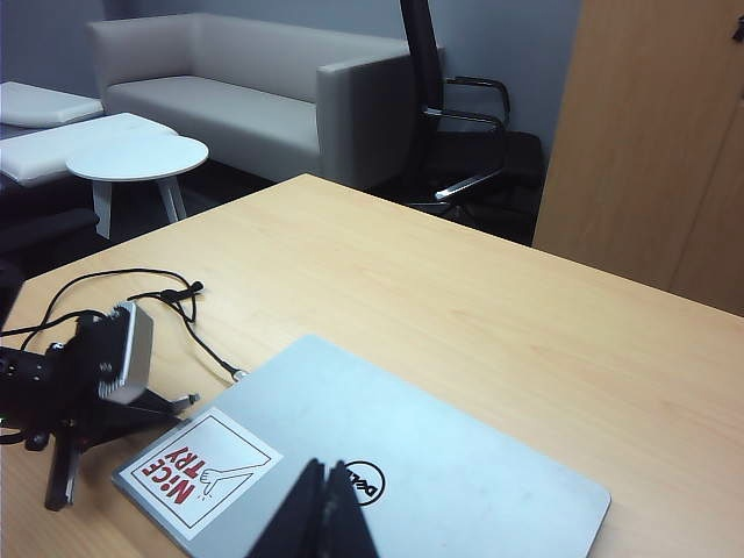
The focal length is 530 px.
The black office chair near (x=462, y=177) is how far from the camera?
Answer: Maybe 82.8 inches.
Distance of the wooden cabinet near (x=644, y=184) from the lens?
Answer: Roughly 70.4 inches.
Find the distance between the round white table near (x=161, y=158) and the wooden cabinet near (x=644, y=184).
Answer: It comes to 70.2 inches.
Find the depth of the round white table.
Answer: I'd say 82.3 inches.
